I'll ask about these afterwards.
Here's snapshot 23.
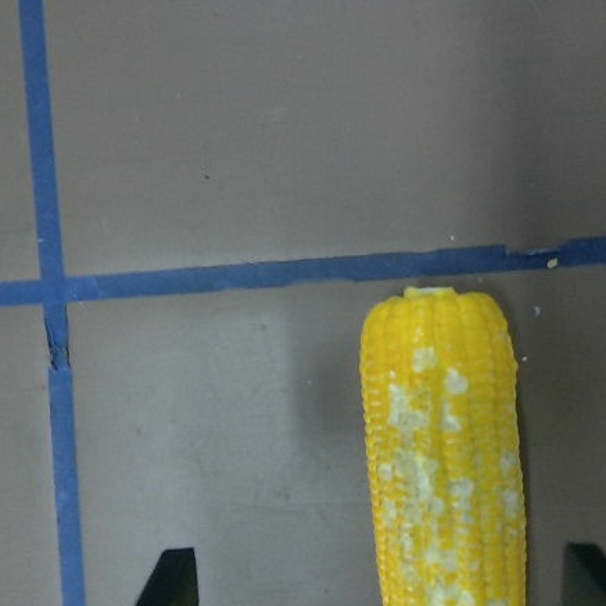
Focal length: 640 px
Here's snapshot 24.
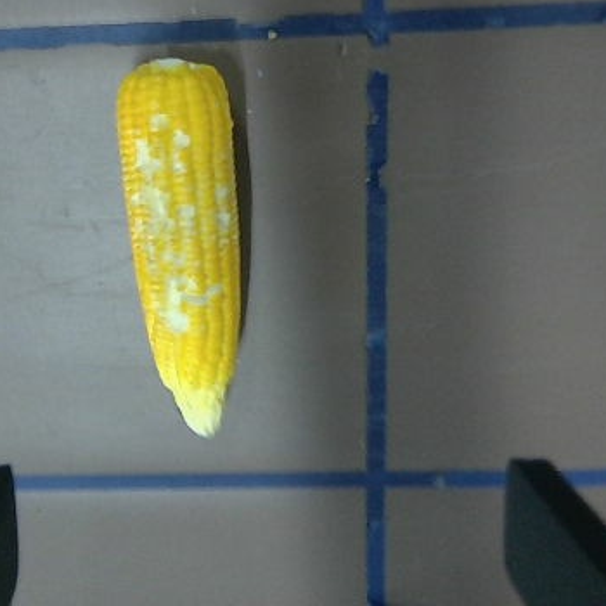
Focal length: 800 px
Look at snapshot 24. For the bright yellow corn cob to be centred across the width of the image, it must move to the right.
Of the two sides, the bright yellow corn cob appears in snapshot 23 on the right.
